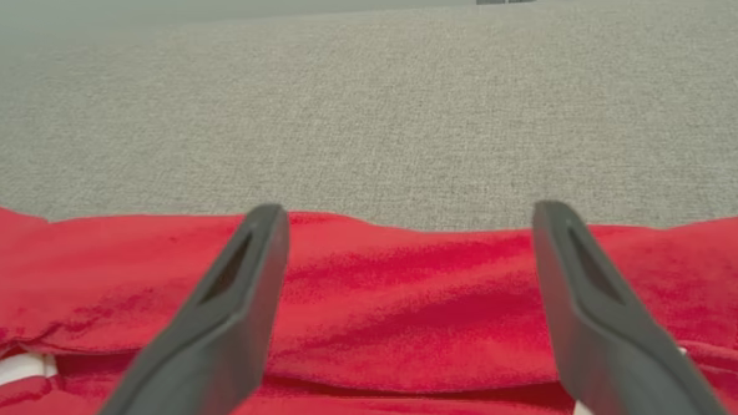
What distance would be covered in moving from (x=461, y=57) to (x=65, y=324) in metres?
0.265

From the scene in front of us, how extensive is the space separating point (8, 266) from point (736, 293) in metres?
0.271

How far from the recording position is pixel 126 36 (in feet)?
1.668

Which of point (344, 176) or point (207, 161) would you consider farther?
point (207, 161)

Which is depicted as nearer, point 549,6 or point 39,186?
point 39,186

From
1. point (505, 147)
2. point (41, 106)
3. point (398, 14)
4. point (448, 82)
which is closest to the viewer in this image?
point (505, 147)

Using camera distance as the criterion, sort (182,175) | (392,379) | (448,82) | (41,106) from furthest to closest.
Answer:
(41,106) → (448,82) → (182,175) → (392,379)

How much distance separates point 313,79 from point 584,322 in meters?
0.326

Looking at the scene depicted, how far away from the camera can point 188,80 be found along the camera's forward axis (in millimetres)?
411

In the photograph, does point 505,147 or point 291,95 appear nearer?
point 505,147

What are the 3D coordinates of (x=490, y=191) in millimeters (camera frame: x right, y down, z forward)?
(55, -7, 277)

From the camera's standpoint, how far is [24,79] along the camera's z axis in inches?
18.25

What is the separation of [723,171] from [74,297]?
0.271 m

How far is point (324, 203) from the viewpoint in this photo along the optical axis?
289mm

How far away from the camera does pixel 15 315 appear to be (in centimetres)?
23.1

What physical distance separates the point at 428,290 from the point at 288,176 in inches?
4.90

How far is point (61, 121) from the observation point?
39.2 centimetres

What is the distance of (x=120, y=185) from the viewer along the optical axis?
1.076 ft

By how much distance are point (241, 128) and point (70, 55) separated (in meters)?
0.233

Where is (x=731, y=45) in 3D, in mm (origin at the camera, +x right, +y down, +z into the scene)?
(212, -95, 348)

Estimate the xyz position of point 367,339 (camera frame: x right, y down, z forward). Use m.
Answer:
(0.000, 0.044, 0.210)

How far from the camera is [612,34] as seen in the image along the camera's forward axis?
381mm

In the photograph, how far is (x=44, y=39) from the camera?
537mm
